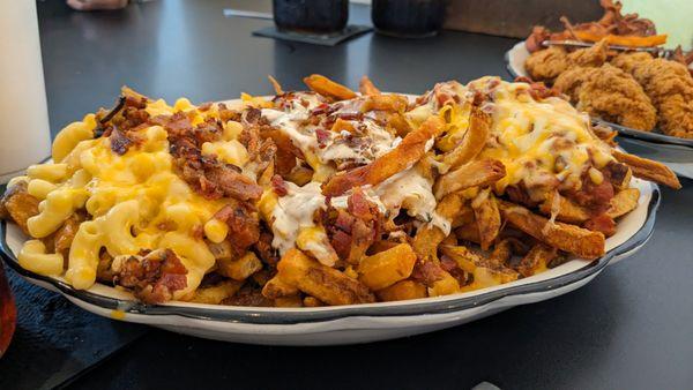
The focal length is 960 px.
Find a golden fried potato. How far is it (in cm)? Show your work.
Position in the image: (387, 160)
Opposite edges: (325, 194), (442, 127)
Span in pixels = √((442 - 325)² + (194 - 127)²) = 135 px
True span ≈ 7.1 cm
Distance = focal length × true span / span in pixels = 960 × 7.1 / 135 = 50.5 cm
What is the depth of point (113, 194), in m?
0.477
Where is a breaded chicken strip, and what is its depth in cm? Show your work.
Position in the image: (617, 98)
Opposite edges: (583, 82), (656, 120)
Span in pixels = √((656 - 583)² + (120 - 82)²) = 82 px
True span ≈ 6.3 cm
Distance = focal length × true span / span in pixels = 960 × 6.3 / 82 = 73.8 cm
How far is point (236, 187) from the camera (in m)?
0.488
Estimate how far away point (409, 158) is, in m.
0.508
